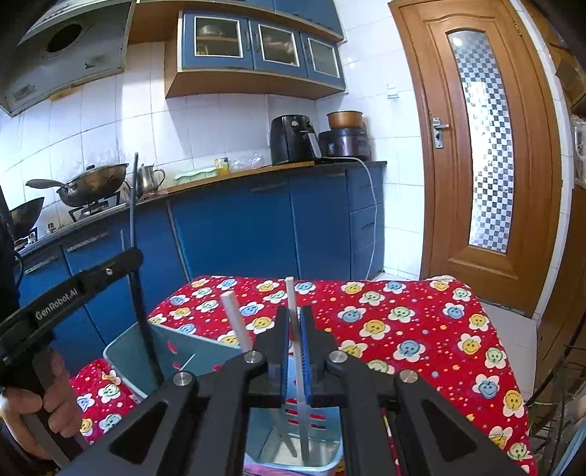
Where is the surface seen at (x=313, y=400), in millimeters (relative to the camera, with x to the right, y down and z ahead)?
(7, 53, 62)

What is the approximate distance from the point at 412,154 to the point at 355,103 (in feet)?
1.715

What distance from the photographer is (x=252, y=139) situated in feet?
4.258

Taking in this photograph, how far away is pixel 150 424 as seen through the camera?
40 mm

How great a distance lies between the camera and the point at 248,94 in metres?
1.219

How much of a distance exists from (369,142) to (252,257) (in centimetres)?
102.5

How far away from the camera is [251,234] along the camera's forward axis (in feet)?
2.725

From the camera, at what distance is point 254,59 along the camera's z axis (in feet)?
2.883

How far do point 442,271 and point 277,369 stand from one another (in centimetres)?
148.9

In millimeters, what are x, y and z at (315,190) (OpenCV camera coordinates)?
(100, -213, 1007)

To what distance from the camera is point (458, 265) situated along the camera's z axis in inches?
43.46

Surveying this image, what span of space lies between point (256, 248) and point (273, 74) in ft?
2.977

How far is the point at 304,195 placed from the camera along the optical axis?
97.3cm

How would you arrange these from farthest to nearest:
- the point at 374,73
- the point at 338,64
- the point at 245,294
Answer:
the point at 338,64, the point at 374,73, the point at 245,294

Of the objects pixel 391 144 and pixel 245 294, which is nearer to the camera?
pixel 245 294

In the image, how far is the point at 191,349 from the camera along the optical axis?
158 mm

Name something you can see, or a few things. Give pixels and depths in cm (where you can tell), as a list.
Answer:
- red flowered worktop (422, 331): 24.9 cm
- white chopstick (295, 353)
- pale blue holder (136, 353): 15.5 cm

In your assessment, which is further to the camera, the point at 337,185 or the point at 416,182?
the point at 416,182
